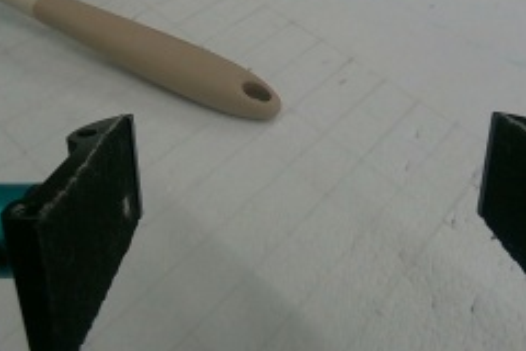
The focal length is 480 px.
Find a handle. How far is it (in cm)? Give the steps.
Location: (178, 64)
Edge pixels: (90, 47), (106, 11)
Size in the image = √((106 - 90)² + (47 - 11)²) = 39 px
Physical size ≈ 1.7 cm
Depth = focal length × physical size / size in the image = 480 × 1.7 / 39 = 20.9 cm
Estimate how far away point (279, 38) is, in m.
0.243
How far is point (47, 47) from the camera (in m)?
0.228
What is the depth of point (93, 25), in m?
0.206
